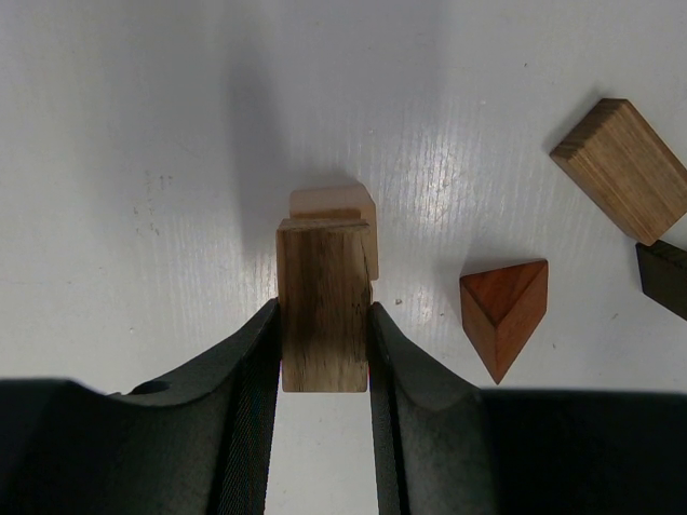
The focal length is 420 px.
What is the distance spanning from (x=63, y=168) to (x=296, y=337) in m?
0.111

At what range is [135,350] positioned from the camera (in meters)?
0.193

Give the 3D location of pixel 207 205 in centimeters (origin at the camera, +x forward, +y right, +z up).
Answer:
(16.9, -5.4, 2.1)

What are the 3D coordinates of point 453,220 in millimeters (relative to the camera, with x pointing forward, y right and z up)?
(181, 47, 16)

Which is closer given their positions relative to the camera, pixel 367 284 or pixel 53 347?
pixel 367 284

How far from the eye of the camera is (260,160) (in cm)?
16.4

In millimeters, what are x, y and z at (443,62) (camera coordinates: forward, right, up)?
(156, 37, 72)

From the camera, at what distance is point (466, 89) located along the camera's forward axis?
6.30 inches

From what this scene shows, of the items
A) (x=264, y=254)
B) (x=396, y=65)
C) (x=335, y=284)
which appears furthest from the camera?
(x=264, y=254)

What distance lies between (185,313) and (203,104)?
0.090 m

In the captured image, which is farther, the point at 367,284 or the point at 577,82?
the point at 577,82

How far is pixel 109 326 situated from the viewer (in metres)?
0.187

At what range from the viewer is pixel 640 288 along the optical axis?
204 millimetres

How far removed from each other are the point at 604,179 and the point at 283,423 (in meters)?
0.185

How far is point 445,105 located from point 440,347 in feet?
0.368

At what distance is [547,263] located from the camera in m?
0.191

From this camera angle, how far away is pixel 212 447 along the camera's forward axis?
0.217ft

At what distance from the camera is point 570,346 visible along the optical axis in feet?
0.702

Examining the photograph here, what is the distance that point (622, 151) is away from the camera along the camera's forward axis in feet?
0.527

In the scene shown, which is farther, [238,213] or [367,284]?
[238,213]

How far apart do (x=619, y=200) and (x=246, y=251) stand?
0.154 meters

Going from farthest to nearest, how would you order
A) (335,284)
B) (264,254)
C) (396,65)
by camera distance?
1. (264,254)
2. (396,65)
3. (335,284)

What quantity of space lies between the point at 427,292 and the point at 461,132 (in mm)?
71
